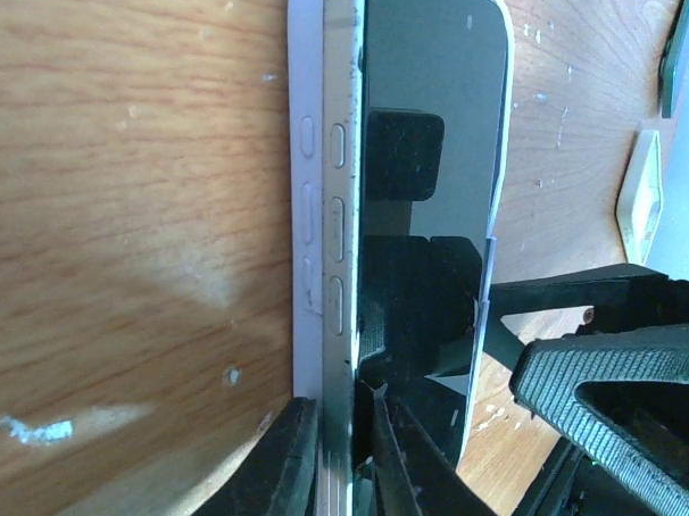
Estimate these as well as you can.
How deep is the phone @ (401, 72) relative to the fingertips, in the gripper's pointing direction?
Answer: 1.6 cm
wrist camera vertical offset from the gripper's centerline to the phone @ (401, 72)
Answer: Up by 6.9 cm
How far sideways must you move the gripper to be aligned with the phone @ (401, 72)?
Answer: Right by 1.0 cm
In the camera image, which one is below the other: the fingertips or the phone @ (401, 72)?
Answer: The fingertips
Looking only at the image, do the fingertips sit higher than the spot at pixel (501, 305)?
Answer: No
